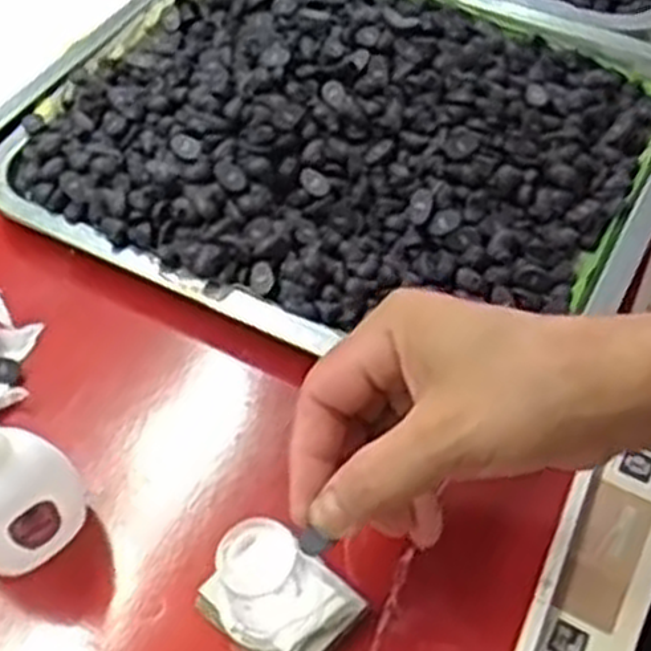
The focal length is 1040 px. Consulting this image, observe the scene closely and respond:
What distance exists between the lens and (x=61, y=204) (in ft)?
1.645

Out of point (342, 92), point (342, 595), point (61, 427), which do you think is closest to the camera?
point (342, 595)

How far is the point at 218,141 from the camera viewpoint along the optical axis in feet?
1.627

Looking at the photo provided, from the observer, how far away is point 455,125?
0.500 m

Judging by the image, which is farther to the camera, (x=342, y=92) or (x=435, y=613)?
(x=342, y=92)

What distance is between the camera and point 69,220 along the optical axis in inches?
19.61

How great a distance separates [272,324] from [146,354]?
6.0 cm

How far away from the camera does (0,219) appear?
50.8cm

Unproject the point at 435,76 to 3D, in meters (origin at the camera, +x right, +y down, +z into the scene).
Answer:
(0.056, -0.126, 0.512)

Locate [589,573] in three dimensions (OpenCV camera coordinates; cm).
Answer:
(10.3, 9.6, 41.2)

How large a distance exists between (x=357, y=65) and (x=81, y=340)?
7.53 inches

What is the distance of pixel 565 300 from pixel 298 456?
0.172m

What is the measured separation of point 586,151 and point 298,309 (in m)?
0.171

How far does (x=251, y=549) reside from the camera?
0.365 meters

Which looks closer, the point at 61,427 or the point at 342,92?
the point at 61,427

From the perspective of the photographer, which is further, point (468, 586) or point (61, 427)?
point (61, 427)

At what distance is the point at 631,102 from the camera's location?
542 millimetres

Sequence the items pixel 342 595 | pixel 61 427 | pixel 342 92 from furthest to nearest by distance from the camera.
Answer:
pixel 342 92 > pixel 61 427 > pixel 342 595

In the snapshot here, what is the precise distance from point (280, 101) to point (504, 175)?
0.115 meters

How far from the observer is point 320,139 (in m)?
0.502

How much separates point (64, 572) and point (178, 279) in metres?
0.133

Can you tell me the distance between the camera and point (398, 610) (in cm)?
39.8

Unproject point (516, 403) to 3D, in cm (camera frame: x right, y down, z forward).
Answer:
(6.0, 2.4, 32.5)
